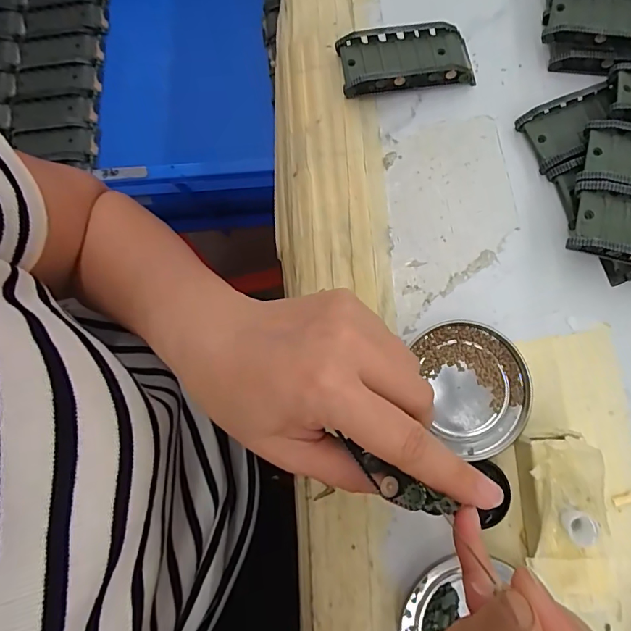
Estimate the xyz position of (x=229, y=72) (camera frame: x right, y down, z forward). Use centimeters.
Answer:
(-10.5, -31.4, 55.4)

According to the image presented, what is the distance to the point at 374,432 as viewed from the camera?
176mm

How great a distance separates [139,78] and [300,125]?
0.371m

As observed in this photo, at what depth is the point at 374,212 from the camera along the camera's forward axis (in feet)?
0.951

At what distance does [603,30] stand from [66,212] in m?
0.380

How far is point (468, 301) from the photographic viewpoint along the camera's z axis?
0.273 meters

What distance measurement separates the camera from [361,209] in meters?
0.289

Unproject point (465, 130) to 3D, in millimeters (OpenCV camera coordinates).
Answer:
(111, -136, 294)

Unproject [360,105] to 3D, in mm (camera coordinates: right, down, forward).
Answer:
(35, -156, 306)

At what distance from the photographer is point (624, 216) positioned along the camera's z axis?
0.236 m

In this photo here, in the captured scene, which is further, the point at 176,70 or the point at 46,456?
the point at 176,70

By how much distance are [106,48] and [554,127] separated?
55.9 cm

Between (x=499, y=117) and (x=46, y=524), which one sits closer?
(x=46, y=524)

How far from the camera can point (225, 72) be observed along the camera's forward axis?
554mm

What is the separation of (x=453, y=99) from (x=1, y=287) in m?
0.294

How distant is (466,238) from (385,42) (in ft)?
0.519

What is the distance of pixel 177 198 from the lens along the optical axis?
20.53 inches

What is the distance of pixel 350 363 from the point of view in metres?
0.183

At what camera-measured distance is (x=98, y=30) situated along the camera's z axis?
0.561 m

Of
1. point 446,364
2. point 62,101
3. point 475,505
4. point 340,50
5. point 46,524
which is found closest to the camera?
point 475,505

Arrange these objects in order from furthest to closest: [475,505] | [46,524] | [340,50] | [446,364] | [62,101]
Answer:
[62,101] > [340,50] > [446,364] > [46,524] > [475,505]

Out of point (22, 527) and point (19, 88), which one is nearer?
point (22, 527)

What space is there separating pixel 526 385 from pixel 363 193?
163 mm
